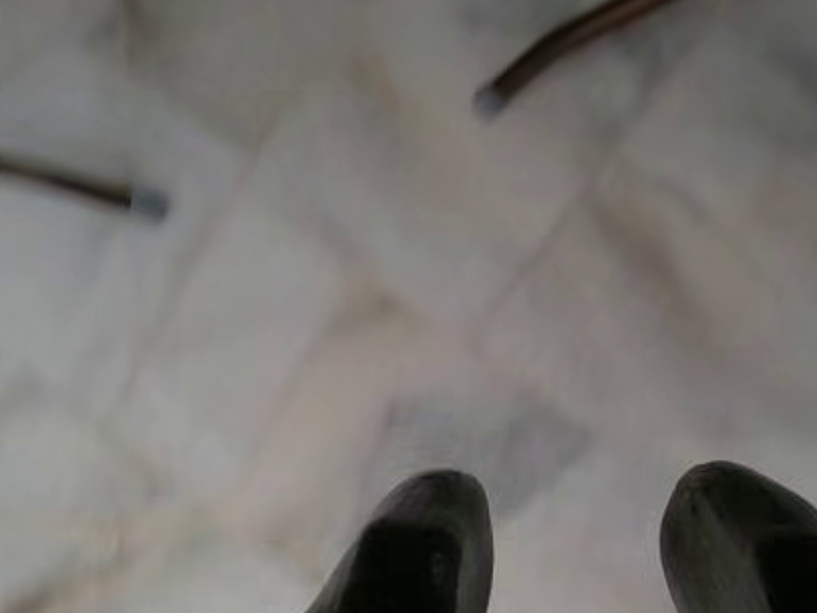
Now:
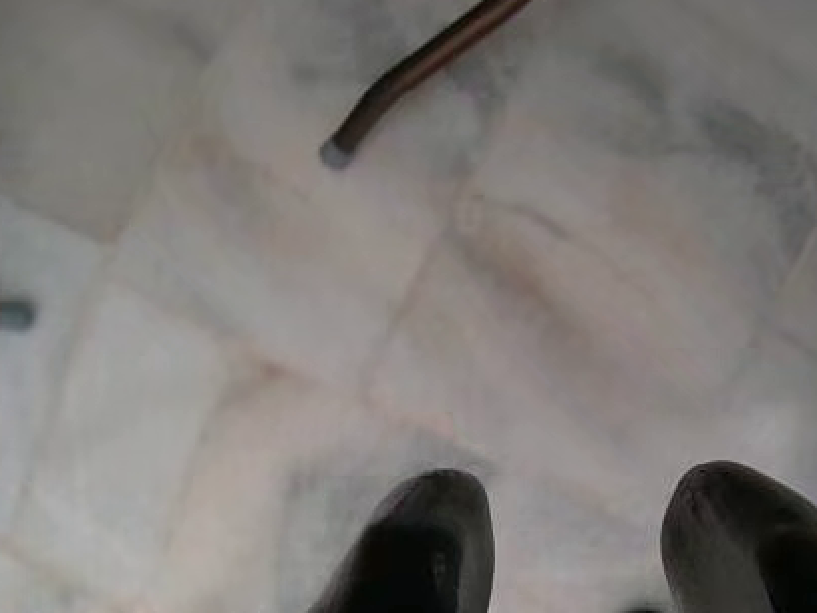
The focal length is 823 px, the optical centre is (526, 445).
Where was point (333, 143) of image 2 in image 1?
[488, 91]
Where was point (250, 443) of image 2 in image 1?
[355, 369]
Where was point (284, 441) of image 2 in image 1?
[388, 373]
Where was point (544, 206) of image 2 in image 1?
[688, 186]
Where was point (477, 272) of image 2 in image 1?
[609, 240]
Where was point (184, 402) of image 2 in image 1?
[297, 319]
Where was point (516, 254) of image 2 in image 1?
[651, 229]
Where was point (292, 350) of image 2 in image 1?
[412, 286]
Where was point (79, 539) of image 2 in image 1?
[173, 433]
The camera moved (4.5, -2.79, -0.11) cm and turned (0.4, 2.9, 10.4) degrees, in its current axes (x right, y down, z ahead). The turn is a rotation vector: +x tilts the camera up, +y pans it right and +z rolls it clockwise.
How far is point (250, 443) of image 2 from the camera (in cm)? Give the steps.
In image 1: (355, 369)
Lens distortion: small
Corrected for the turn = (355, 369) rotated by (-0.4, -2.9, -10.4) degrees = (301, 410)
Parallax in x = 301 - 250 = 51 px
Pixels from centre = 301 - 526 = -225 px
Depth = (focal length * move right - pixels from centre * move ahead) / parallax = (823 * 4.5 - (-225) * (-0.11)) / 51 = (3703.5 - 24.75) / 51 = 3678.75 / 51 = 72.1 cm
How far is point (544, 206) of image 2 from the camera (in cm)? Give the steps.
In image 1: (688, 186)
Lens distortion: small
Corrected for the turn = (688, 186) rotated by (-0.4, -2.9, -10.4) degrees = (597, 173)
Parallax in x = 597 - 544 = 53 px
Pixels from centre = 597 - 526 = 71 px
Depth = (focal length * move right - pixels from centre * move ahead) / parallax = (823 * 4.5 - 71 * (-0.11)) / 53 = (3703.5 - (-7.81)) / 53 = 3711.31 / 53 = 70.0 cm
